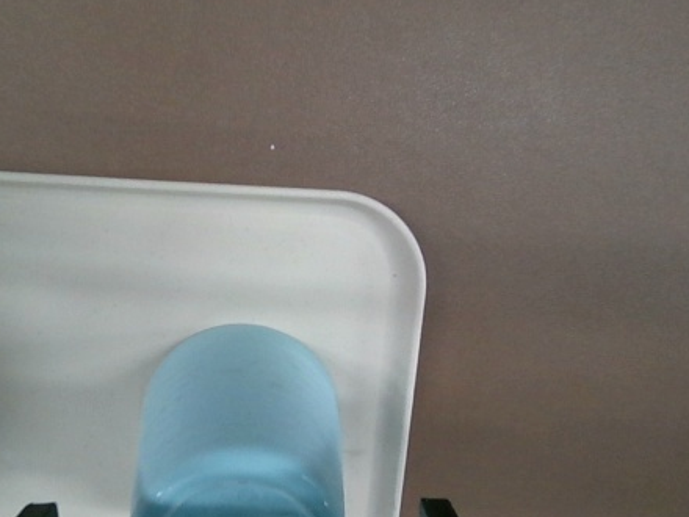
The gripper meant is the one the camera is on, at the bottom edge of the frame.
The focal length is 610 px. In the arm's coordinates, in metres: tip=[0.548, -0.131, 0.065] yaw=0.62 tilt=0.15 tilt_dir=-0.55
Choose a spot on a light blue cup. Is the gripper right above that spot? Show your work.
Light blue cup: at (238, 509)
Going straight down, the gripper lands at: (242, 512)
Gap right in the image ~ 0.000 m
Gap up in the image ~ 0.014 m
Image right, in the arm's axes = (cos(yaw), sin(yaw)) = (cos(0.62), sin(0.62)) = (0.814, 0.581)
Image up, in the arm's axes = (-sin(yaw), cos(yaw)) = (-0.581, 0.814)
Move = gap right * image right + gap up * image up = 0.000 * (0.814, 0.581) + 0.014 * (-0.581, 0.814) = (-0.008, 0.011) m
Target = tip + move = (0.548, -0.131) + (-0.008, 0.011) = (0.540, -0.120) m
Distance to move = sqrt((-0.008)**2 + 0.011**2) = 0.014 m
Lined up (within 0.02 m)? 0.014 < 0.02, so yes
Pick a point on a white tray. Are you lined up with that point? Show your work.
White tray: at (27, 298)
Going straight down, the gripper lands at: (242, 512)
Gap right in the image ~ -0.076 m
Gap up in the image ~ 0.045 m
Image right, in the arm's axes = (cos(yaw), sin(yaw)) = (cos(0.62), sin(0.62)) = (0.814, 0.581)
Image up, in the arm's axes = (-sin(yaw), cos(yaw)) = (-0.581, 0.814)
Move = gap right * image right + gap up * image up = -0.076 * (0.814, 0.581) + 0.045 * (-0.581, 0.814) = (-0.088, -0.008) m
Target = tip + move = (0.548, -0.131) + (-0.088, -0.008) = (0.460, -0.139) m
Distance to move = sqrt((-0.088)**2 + (-0.008)**2) = 0.088 m
Lined up (within 0.02 m)? 0.088 >= 0.02, so no
